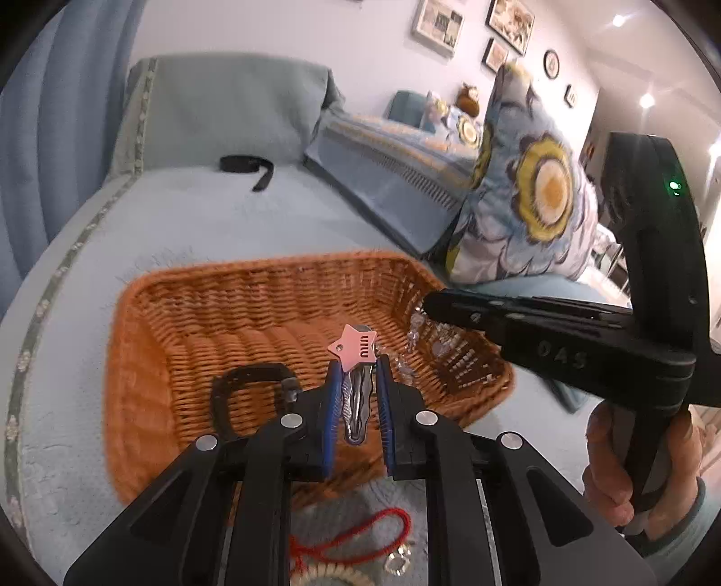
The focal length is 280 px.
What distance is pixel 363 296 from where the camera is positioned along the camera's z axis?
0.30m

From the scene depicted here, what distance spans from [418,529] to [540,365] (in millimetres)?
156

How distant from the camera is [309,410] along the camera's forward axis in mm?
88

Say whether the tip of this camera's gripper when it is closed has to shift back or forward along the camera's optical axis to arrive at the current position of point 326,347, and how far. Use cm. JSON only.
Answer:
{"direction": "forward", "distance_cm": 10.9}

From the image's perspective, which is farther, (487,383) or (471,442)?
(487,383)

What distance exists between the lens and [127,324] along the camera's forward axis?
0.14m

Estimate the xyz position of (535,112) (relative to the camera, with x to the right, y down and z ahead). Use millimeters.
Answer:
(266, -283, 286)

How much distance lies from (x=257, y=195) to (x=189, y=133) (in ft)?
1.61

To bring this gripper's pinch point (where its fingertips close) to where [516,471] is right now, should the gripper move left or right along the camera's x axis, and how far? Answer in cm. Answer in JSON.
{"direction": "right", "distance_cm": 4.1}

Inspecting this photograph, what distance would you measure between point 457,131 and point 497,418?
1.24 metres

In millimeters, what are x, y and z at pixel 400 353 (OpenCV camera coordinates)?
(39, 53, 259)

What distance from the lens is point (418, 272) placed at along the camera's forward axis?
288mm

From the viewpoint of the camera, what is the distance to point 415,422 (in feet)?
0.25

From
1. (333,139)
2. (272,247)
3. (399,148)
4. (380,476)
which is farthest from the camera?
(333,139)

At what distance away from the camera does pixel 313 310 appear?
0.27m

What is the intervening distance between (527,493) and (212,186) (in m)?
0.74

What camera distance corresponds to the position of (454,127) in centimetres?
103.3

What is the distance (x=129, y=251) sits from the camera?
294mm

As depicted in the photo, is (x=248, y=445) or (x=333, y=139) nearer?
(x=248, y=445)

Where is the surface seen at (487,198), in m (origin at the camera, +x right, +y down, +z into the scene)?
(0.189, -0.148, 0.361)

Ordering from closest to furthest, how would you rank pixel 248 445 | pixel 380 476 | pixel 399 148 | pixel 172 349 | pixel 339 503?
pixel 248 445 → pixel 380 476 → pixel 339 503 → pixel 172 349 → pixel 399 148

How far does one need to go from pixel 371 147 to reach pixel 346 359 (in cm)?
68.7

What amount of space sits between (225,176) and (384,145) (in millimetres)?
444

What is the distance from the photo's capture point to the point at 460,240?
0.41 metres

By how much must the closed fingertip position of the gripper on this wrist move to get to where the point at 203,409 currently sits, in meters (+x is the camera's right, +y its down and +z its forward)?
(-0.112, 0.045, 0.034)

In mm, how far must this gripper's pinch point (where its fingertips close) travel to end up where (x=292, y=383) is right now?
48

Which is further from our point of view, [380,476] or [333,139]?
[333,139]
